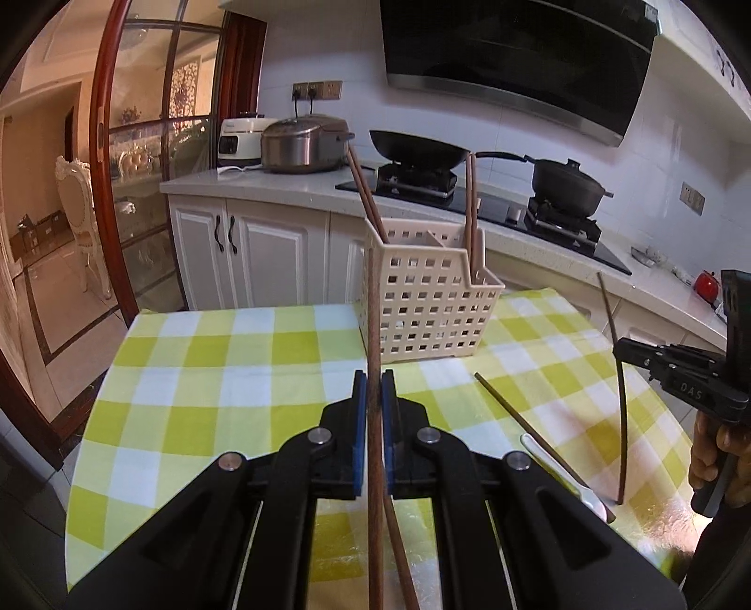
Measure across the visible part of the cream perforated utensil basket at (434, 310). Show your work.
Physical size ≈ 16.2 cm
Edge pixels: (426, 358), (438, 222)
Size in pixels = √((438 - 426)² + (358 - 222)²) = 137 px
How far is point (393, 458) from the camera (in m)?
0.07
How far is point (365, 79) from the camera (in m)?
0.94
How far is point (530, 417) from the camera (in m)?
0.28
